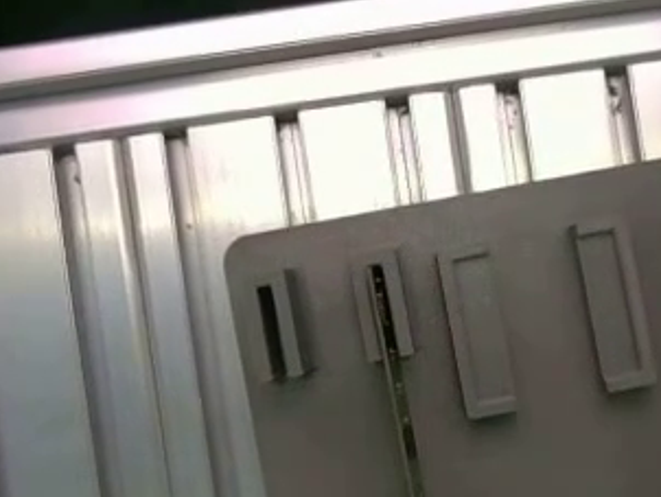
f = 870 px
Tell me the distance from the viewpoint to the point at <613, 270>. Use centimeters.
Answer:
Roughly 28.4 centimeters.
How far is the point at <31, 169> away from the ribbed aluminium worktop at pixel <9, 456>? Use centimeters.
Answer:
Around 10.2 centimeters.
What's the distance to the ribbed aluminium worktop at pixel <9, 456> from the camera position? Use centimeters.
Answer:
It's 32.1 centimeters away.
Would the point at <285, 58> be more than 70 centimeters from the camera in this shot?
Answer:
no
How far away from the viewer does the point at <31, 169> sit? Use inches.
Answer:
About 12.8 inches.
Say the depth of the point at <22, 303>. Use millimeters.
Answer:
It's about 323 millimeters away.
